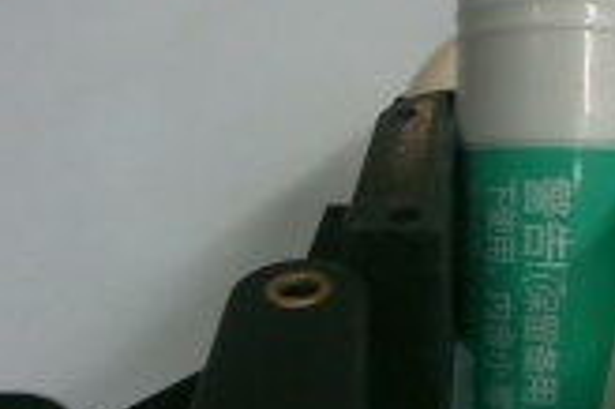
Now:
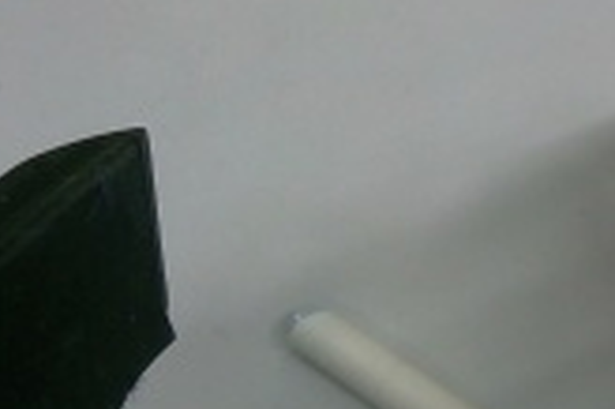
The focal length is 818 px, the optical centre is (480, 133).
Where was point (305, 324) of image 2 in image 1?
out of view
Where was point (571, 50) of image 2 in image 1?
[230, 136]
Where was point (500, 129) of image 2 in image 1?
[177, 231]
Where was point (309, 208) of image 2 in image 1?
out of view
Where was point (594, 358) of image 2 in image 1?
out of view
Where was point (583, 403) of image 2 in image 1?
out of view
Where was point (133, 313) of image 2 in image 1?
on the gripper
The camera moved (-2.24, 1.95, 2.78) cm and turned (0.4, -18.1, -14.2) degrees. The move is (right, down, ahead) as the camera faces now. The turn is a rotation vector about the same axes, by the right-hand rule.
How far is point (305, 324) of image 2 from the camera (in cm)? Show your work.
Same point in image 1: out of view, so can't triangulate
Estimated depth ≈ 20.0 cm
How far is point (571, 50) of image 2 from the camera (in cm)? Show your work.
Same point in image 1: (230, 136)
Lens distortion: small
Without the rotation = (230, 136) rotated by (-0.4, 18.1, 14.2) degrees = (499, 114)
Disparity in x = 499 - 571 = -72 px
Pixels from centre = 499 - 480 = 19 px
Depth = (focal length × move right - pixels from centre × move ahead) / disparity = (818 × (-2.24) - 19 × 2.78) / (-72) = (-1832.32 - 52.82) / (-72) = -1885.14 / (-72) = 26.2 cm
